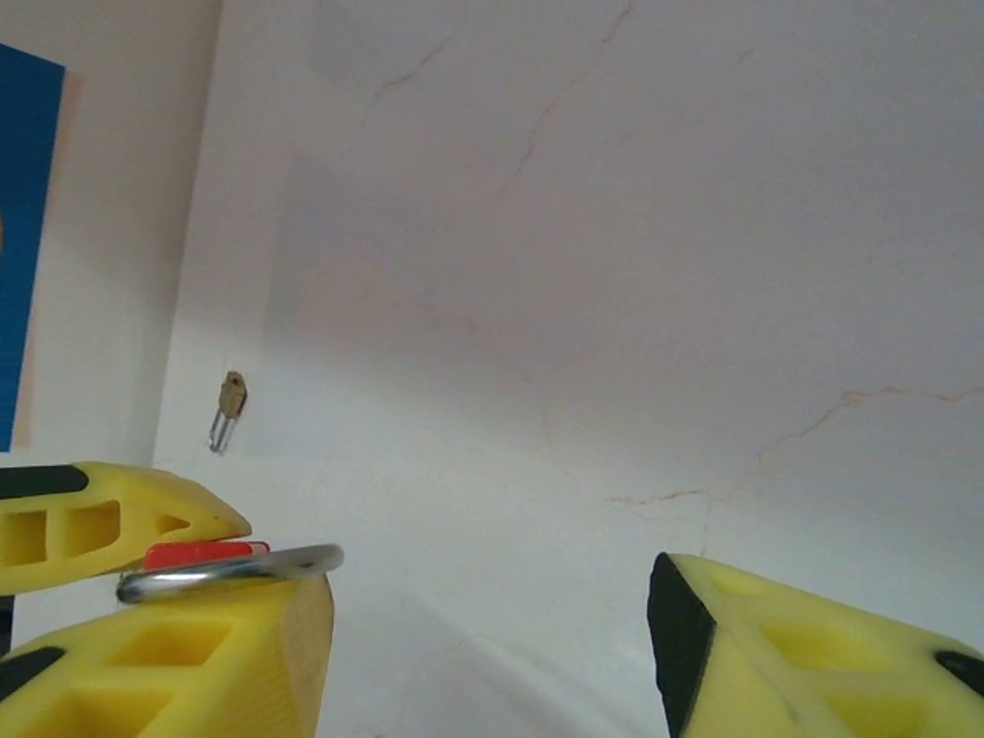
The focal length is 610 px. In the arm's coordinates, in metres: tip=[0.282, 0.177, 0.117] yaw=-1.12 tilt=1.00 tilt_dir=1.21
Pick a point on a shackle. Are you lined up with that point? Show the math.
Shackle: at (232, 568)
Spot straight below the gripper: (783, 542)
Error right in the image ~ -0.011 m
Error up in the image ~ 0.004 m
Image right, in the arm's axes = (cos(yaw), sin(yaw)) = (cos(-1.12), sin(-1.12)) = (0.436, -0.900)
Image up, in the arm's axes = (-sin(yaw), cos(yaw)) = (0.900, 0.436)
Move = error right * image right + error up * image up = -0.011 * (0.436, -0.900) + 0.004 * (0.900, 0.436) = (-0.001, 0.012) m
New position = tip + move = (0.282, 0.177) + (-0.001, 0.012) = (0.281, 0.189) m
Distance to move = sqrt((-0.001)**2 + 0.012**2) = 0.012 m
Lined up (within 0.02 m)? 0.012 < 0.02, so yes
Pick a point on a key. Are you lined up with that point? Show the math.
Key: at (232, 403)
Spot straight below the gripper: (783, 542)
Error right in the image ~ -0.423 m
Error up in the image ~ 0.078 m
Image right, in the arm's axes = (cos(yaw), sin(yaw)) = (cos(-1.12), sin(-1.12)) = (0.436, -0.900)
Image up, in the arm's axes = (-sin(yaw), cos(yaw)) = (0.900, 0.436)
Move = error right * image right + error up * image up = -0.423 * (0.436, -0.900) + 0.078 * (0.900, 0.436) = (-0.114, 0.415) m
New position = tip + move = (0.282, 0.177) + (-0.114, 0.415) = (0.168, 0.592) m
Distance to move = sqrt((-0.114)**2 + 0.415**2) = 0.430 m
Lined up (within 0.02 m)? 0.430 >= 0.02, so no
